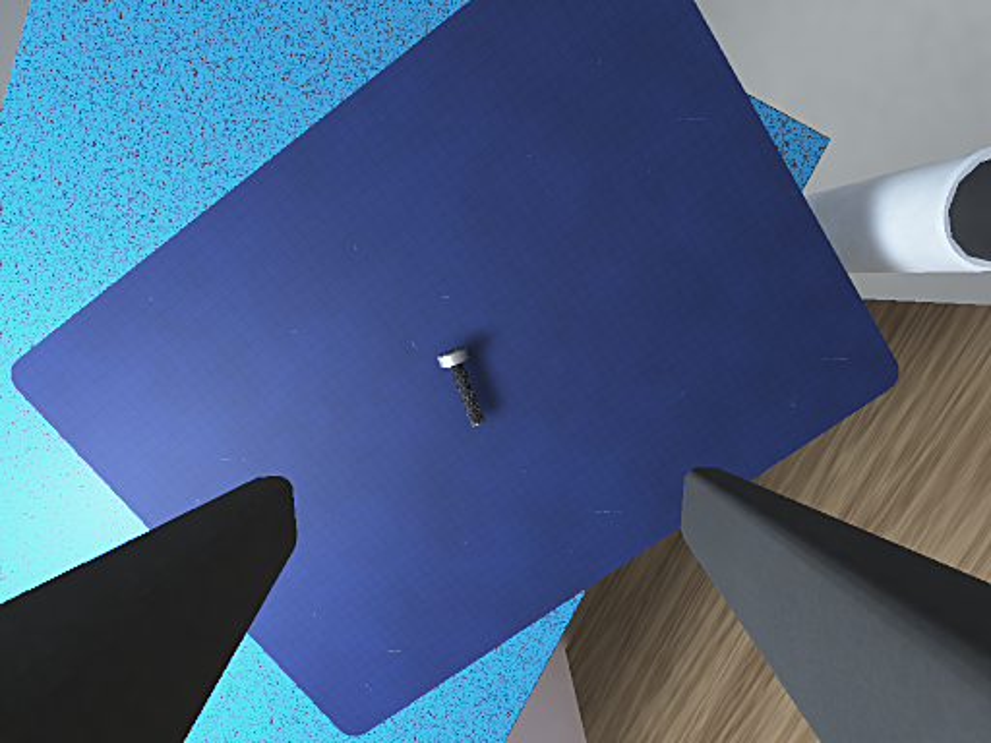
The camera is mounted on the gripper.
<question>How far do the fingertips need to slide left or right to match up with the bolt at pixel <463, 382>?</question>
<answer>Left by 0.013 meters</answer>
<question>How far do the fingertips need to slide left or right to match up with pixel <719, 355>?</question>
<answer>Right by 0.191 meters</answer>
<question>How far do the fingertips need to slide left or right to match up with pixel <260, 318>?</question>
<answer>Left by 0.169 meters</answer>
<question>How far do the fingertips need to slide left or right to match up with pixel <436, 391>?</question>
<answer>Left by 0.036 meters</answer>
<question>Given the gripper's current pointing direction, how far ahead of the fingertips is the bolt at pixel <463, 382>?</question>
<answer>0.269 meters</answer>
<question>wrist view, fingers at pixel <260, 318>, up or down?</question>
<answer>Up</answer>
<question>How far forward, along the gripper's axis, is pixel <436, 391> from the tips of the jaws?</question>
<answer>0.285 meters</answer>
